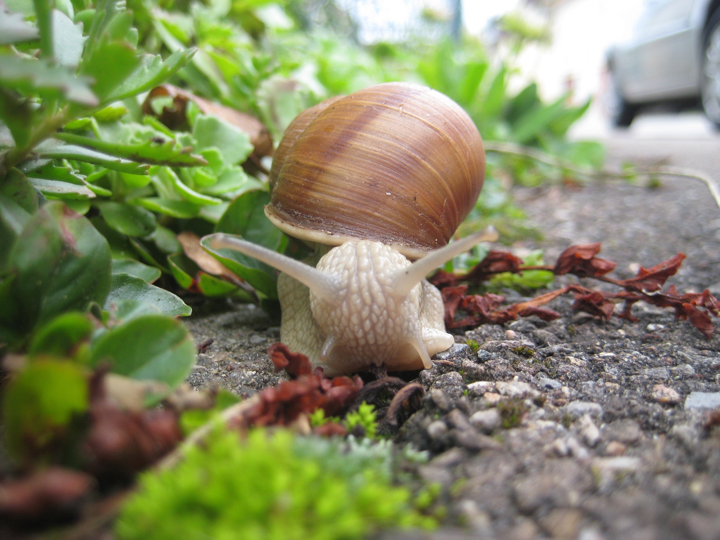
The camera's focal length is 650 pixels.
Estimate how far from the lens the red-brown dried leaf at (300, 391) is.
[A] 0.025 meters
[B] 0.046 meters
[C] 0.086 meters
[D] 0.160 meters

C

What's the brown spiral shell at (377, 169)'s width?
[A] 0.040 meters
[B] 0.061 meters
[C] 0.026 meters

A

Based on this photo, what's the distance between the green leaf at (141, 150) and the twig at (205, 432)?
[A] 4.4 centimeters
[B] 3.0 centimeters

A

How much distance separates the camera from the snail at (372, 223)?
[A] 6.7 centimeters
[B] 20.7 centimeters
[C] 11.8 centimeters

C

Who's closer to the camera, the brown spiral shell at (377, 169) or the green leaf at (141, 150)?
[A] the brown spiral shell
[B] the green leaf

B

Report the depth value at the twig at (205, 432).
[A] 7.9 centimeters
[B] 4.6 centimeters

A

